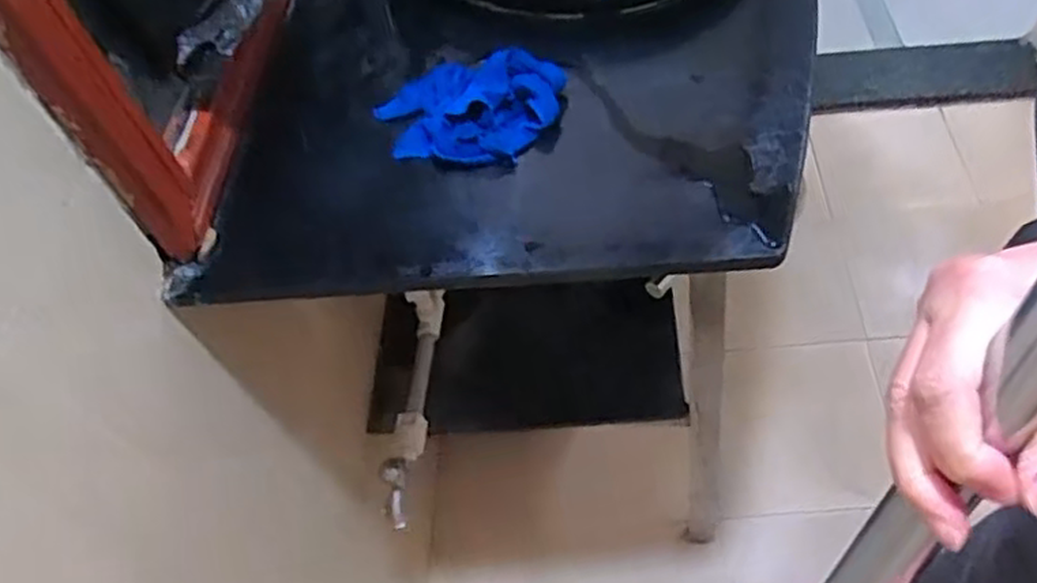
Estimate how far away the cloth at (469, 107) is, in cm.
67.2
